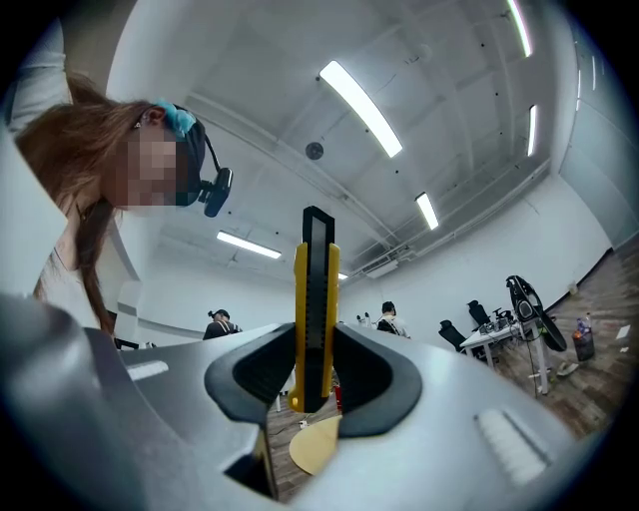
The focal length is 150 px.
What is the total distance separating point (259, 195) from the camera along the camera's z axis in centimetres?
227.0

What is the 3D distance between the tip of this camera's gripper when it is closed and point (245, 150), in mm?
2189

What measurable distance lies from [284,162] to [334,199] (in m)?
1.009

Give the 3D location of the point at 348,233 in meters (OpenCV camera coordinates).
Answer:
(0.713, -0.377, 3.305)

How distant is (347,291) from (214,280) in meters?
3.792

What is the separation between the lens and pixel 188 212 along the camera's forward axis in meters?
2.166

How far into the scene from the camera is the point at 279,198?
2383mm

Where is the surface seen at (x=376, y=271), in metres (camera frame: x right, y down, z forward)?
(1.557, 0.574, 3.739)

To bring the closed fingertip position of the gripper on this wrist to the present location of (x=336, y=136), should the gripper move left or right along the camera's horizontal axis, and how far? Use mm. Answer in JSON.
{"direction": "right", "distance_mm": 284}

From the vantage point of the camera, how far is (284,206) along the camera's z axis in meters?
2.522

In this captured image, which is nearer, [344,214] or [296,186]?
[296,186]

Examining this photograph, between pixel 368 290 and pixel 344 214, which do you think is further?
pixel 368 290

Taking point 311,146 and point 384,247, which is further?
point 384,247

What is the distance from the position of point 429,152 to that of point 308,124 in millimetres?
2138

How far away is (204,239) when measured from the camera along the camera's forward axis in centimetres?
270.0

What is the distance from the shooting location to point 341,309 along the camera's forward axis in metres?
4.663

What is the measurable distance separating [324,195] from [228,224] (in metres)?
1.848

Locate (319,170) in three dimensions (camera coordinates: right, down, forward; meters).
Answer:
(0.029, -1.143, 2.013)

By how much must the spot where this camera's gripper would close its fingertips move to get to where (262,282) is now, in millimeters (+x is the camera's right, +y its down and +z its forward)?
(-1330, 754, 3403)

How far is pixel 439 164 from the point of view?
2.175 metres

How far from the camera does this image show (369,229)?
308.9 cm

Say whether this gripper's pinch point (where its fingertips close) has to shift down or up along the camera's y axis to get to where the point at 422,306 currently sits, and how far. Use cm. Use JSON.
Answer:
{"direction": "down", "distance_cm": 127.2}

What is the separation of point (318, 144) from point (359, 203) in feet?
4.898

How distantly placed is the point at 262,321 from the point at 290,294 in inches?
41.02

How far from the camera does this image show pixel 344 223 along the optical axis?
3055 millimetres

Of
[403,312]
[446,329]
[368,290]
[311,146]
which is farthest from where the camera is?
[368,290]

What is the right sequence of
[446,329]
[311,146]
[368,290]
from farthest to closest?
[368,290] > [446,329] > [311,146]
